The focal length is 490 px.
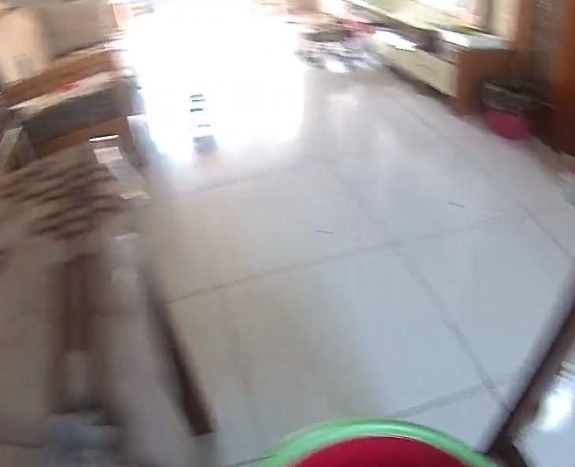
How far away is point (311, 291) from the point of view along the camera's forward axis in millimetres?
1436

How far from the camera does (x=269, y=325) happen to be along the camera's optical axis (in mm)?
1344

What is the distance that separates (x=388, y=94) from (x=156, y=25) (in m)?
2.93

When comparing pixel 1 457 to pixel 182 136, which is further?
pixel 182 136

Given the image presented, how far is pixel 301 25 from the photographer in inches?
153.92

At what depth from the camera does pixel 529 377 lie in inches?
18.16

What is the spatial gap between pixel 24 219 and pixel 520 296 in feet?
4.38

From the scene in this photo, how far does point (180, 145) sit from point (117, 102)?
0.40 m

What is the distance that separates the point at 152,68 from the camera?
329.1 cm

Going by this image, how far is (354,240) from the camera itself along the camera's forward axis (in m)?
1.61

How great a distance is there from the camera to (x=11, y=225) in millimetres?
519

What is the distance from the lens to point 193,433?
104.6 centimetres

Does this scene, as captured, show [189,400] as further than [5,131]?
No

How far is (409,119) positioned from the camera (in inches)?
92.16

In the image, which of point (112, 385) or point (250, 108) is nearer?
point (112, 385)

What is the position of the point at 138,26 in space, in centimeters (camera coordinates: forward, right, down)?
(436.0, -139.7, -214.1)

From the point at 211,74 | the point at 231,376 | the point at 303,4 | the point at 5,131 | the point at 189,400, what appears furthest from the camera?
the point at 303,4

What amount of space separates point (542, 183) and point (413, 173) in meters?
0.56

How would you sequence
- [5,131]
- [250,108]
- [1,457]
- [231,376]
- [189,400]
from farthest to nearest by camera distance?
1. [250,108]
2. [5,131]
3. [231,376]
4. [189,400]
5. [1,457]

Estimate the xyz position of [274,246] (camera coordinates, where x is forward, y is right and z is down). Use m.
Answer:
(1.620, -0.042, 0.043)

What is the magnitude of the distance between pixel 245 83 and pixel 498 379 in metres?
2.34

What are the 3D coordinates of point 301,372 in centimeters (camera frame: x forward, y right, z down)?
(120.8, 3.8, 35.5)

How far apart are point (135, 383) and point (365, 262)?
1252mm
